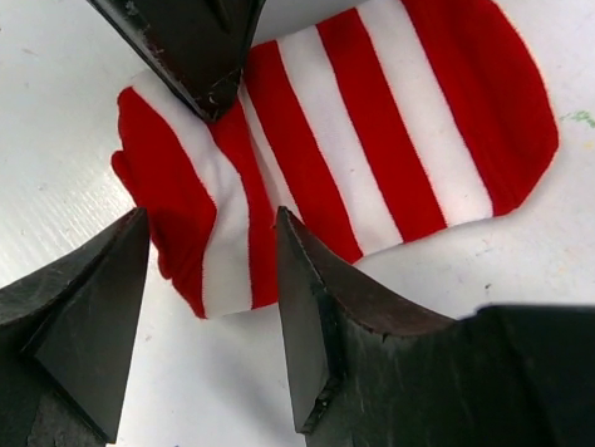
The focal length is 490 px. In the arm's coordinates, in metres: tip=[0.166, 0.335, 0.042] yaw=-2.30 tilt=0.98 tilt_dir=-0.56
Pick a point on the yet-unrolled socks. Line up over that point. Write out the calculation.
Yet-unrolled socks: pixel (380, 114)
Spot straight below the gripper: (215, 222)
Gap right in the picture ≈ 0.052 m
Gap up in the picture ≈ 0.037 m
Picture right, in the arm's axes = (cos(yaw), sin(yaw)) = (cos(-2.30), sin(-2.30)) = (-0.666, -0.746)
Picture up, in the arm's axes = (-sin(yaw), cos(yaw)) = (0.746, -0.666)
Move = gap right × picture right + gap up × picture up = 0.052 × (-0.666, -0.746) + 0.037 × (0.746, -0.666) = (-0.007, -0.063) m
Target = tip + move = (0.166, 0.335) + (-0.007, -0.063) = (0.159, 0.272) m
Distance to move = √((-0.007)² + (-0.063)²) = 0.063 m
Already lined up (within 0.02 m)? 0.063 ≥ 0.02, so no
